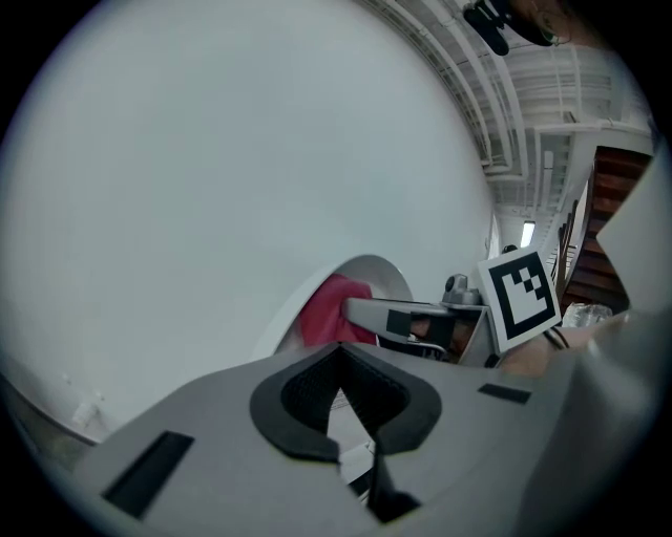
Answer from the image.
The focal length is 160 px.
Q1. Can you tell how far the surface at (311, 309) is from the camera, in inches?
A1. 7.1

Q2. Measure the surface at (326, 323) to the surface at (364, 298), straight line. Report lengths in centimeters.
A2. 5.3

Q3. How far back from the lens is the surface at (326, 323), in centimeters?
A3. 17.5

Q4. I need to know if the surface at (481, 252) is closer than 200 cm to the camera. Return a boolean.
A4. True

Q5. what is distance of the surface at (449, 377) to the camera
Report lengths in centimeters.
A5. 5.8

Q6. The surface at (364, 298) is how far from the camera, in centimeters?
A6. 18.0

